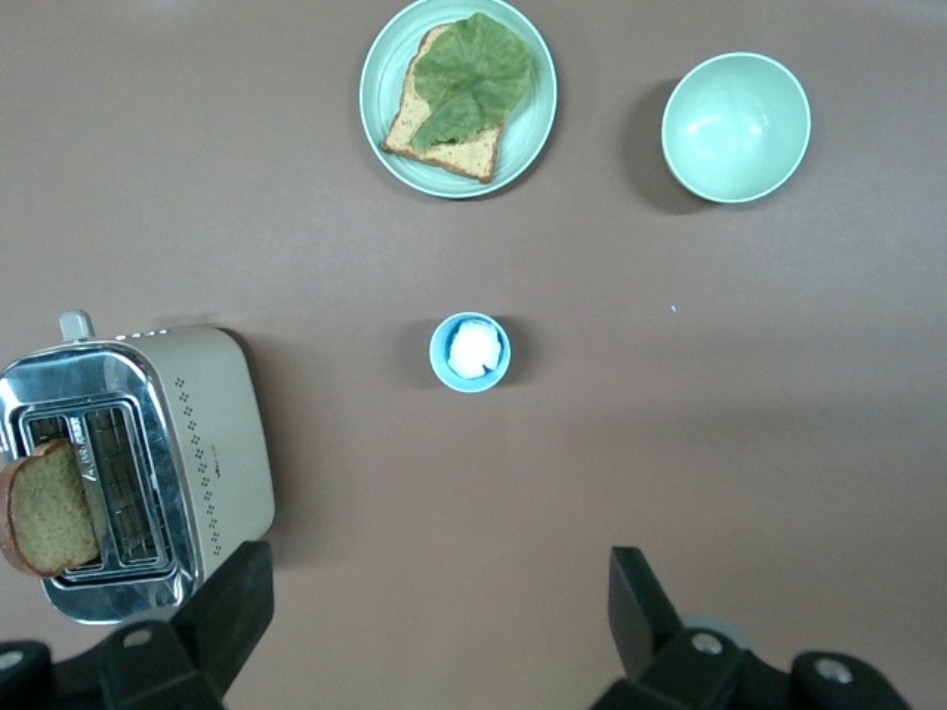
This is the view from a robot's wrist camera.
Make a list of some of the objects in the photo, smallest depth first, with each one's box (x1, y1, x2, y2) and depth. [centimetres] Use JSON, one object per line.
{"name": "bread slice", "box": [0, 439, 99, 577], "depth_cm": 46.4}
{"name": "silver and white toaster", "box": [0, 311, 274, 624], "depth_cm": 48.7}
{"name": "green lettuce leaf", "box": [411, 13, 531, 151], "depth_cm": 56.3}
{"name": "mint green bowl", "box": [661, 52, 811, 203], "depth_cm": 57.0}
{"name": "bread slice", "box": [382, 24, 505, 183], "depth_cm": 57.9}
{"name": "mint green plate", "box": [360, 0, 558, 198], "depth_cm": 58.2}
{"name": "small blue bowl", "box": [429, 312, 510, 393], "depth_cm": 60.1}

